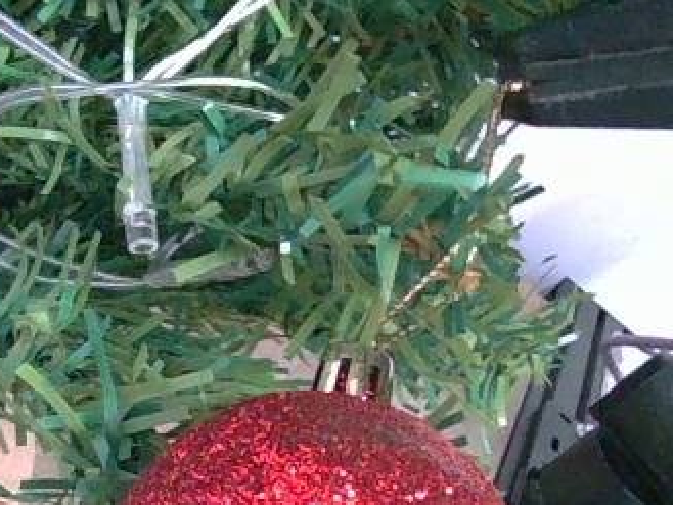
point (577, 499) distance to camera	44.0 centimetres
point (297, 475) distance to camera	7.7 centimetres
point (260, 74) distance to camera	13.8 centimetres
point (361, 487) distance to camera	7.7 centimetres
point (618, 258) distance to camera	74.0 centimetres
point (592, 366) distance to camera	66.1 centimetres
